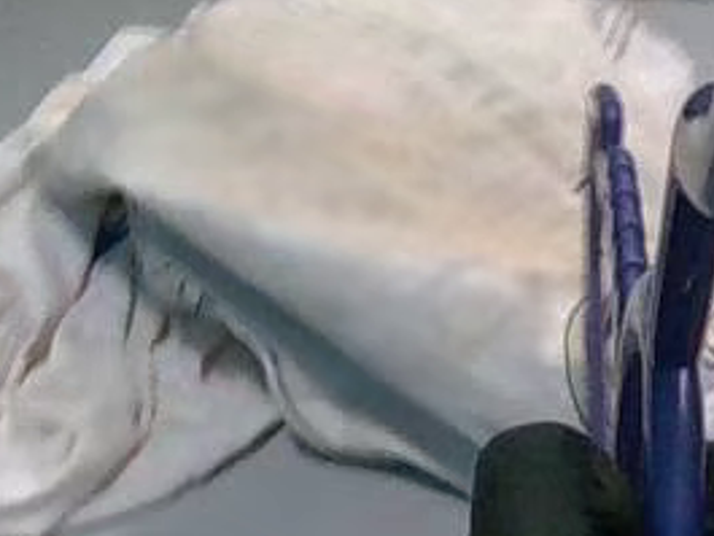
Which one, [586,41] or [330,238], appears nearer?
[330,238]

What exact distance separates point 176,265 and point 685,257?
28.0 centimetres

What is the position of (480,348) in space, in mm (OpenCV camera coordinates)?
(31, 21, 273)

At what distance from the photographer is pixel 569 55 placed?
400 millimetres

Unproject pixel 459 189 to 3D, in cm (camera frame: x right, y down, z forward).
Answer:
(3.1, -2.3, 32.4)

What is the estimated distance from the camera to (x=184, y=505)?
0.326 meters

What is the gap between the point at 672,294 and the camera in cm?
8.1

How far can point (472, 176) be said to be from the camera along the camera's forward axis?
330 mm

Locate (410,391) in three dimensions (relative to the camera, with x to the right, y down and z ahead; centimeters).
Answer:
(1.5, 3.3, 28.8)

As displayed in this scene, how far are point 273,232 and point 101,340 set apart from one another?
8.3 centimetres

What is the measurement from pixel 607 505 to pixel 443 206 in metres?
0.243

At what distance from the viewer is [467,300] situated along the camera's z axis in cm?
27.7

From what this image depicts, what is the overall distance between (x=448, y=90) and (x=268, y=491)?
0.141m

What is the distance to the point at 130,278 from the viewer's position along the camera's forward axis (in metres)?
0.374

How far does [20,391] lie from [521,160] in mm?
166

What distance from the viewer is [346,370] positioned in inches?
12.40

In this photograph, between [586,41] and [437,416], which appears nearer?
[437,416]

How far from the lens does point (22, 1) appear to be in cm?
89.4

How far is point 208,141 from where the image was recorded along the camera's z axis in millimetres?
337

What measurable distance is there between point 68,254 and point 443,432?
6.12 inches
